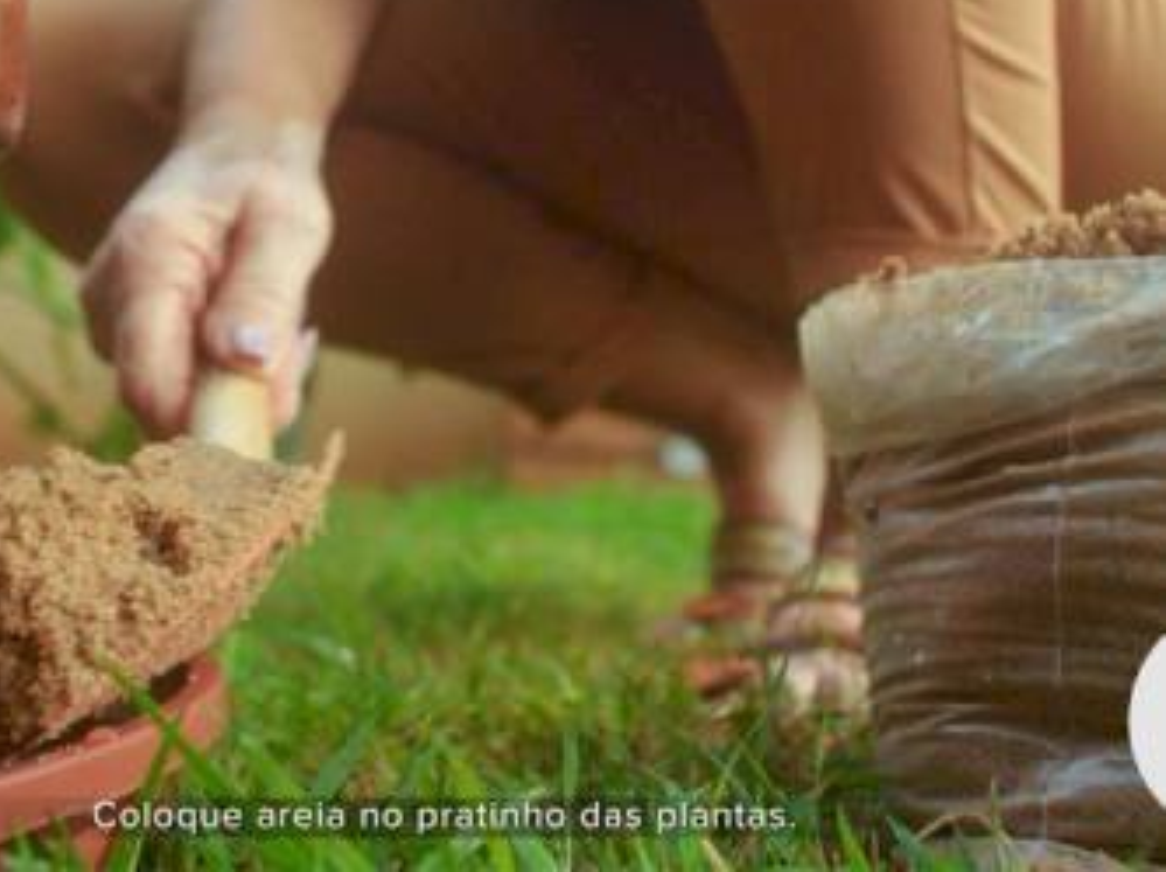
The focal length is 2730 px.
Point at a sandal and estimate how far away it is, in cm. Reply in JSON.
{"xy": [737, 604], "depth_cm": 133.0}
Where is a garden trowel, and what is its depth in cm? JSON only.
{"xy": [96, 579], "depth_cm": 81.5}
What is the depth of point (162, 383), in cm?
98.3
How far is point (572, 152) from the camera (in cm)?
134.2
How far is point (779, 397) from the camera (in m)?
1.50
